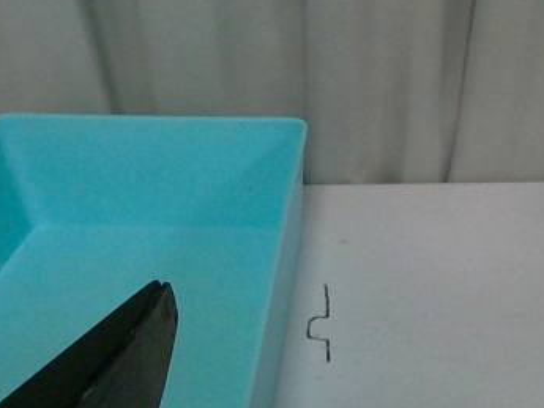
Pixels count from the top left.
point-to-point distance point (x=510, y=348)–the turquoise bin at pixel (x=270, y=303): 0.183 m
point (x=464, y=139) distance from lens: 0.526 m
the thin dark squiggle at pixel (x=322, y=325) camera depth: 0.437 m
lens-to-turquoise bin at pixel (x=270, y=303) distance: 0.327 m
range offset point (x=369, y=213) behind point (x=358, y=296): 0.079 m
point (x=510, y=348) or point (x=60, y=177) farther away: point (x=60, y=177)
